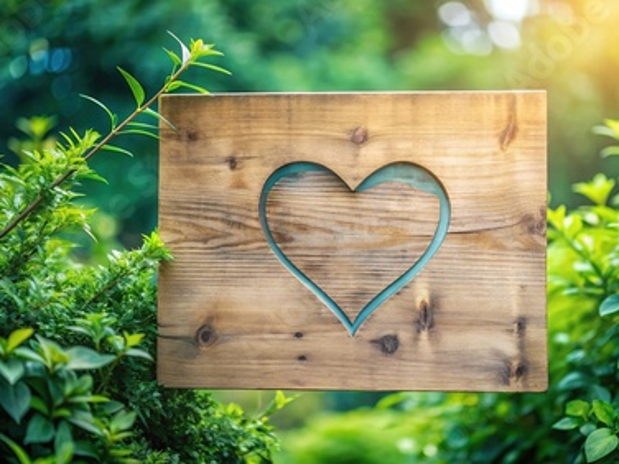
What's the actual width across the rustic wooden plank? In metres, please. Tell me briefly.
Answer: Maybe 0.407 m.
Can you tell whether the heart-shaped hole is broader than 0.5 m? (yes/no)
Answer: no
What would the green leaf seen at <88, 359> measure tip to tip? In metres, please. Tell me briefly.
Answer: Probably 0.039 m.
Jaw opening for the green leaf seen at <88, 359>? In metres, please. Answer in a sentence.
Answer: I'd put it at 0.020 m.
What's the camera's distance to the green leaf seen at <88, 359>? In metres, please. Tell me briefly.
Answer: Depth: 1.010 m.
